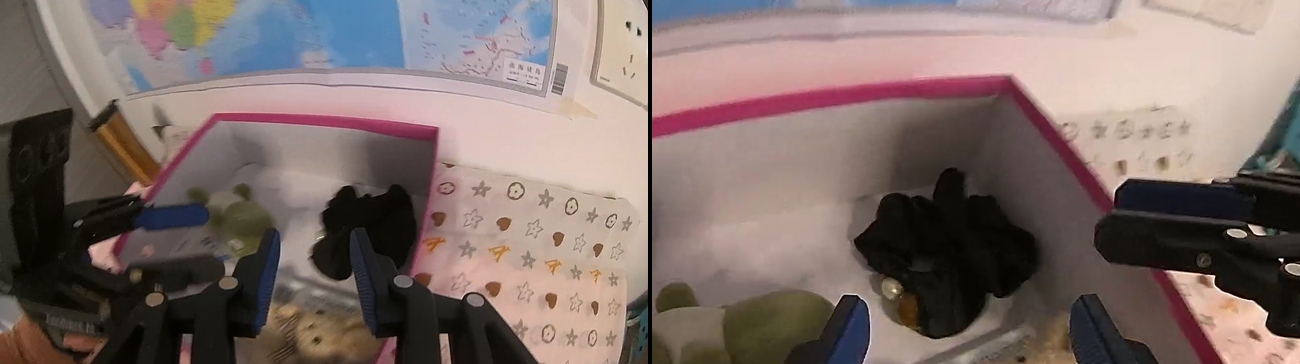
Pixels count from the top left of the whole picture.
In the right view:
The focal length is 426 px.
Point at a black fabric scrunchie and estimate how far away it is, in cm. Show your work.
Pixel: (948, 255)
Edge pixels: (902, 193), (986, 304)
Span in pixels = sqrt((986 - 902)^2 + (304 - 193)^2) = 139 px
Physical span ≈ 8.9 cm
Depth = focal length * physical span / span in pixels = 426 * 8.9 / 139 = 27.3 cm
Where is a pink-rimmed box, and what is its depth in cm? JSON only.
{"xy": [775, 113], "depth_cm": 21.9}
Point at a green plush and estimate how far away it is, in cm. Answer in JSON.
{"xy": [706, 340], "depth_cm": 15.8}
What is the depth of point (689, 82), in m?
0.208
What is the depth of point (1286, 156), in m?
0.702
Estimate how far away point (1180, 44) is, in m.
0.389
